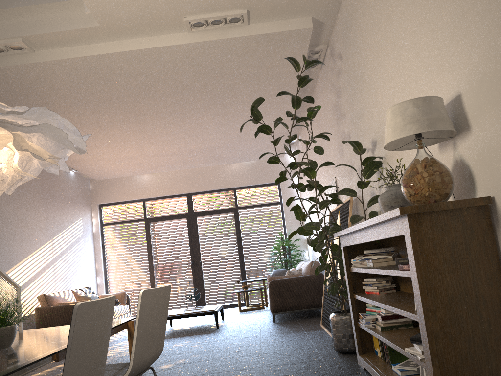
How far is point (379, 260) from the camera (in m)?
3.450
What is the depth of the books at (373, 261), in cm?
364.1
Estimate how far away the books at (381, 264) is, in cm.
344.9
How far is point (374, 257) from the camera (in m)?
3.683
